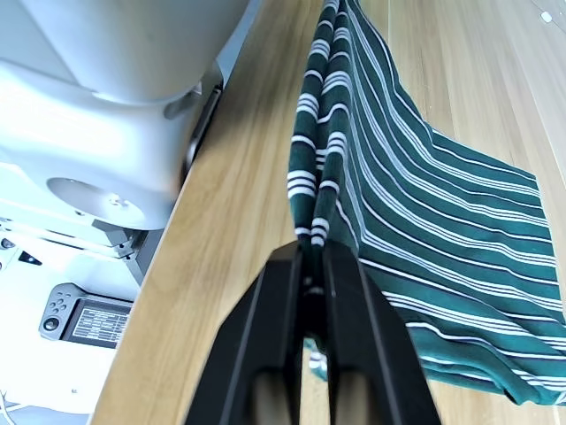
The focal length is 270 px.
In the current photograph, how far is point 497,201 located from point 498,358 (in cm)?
14.5

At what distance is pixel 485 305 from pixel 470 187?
110 mm

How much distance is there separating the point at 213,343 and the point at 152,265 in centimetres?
10.0

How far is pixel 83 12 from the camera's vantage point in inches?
3.14

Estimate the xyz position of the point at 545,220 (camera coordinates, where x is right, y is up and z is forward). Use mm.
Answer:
(264, 6, 272)

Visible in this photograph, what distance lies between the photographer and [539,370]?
0.618 feet

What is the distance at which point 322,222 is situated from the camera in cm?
8.7

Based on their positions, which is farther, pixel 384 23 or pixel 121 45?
pixel 384 23

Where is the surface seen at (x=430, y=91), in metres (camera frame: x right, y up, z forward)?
(0.160, 0.151, 0.301)

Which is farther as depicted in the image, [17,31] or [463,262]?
[463,262]

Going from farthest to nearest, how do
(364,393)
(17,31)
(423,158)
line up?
(423,158), (17,31), (364,393)

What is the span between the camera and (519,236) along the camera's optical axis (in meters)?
0.246

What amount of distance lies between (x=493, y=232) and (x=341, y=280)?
9.46 inches

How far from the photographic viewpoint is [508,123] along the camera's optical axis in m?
0.325

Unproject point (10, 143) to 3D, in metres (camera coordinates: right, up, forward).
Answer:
(-0.122, 0.037, 0.116)

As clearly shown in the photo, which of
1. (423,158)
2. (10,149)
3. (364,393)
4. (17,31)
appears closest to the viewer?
(364,393)

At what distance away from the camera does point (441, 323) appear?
0.185m

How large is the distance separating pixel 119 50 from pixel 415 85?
0.979 feet

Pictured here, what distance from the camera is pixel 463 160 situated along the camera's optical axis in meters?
0.262

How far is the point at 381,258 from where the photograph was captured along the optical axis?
0.626 ft

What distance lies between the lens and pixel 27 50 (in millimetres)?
88

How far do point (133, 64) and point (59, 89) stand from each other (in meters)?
0.035

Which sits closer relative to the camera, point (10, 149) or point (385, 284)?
point (10, 149)
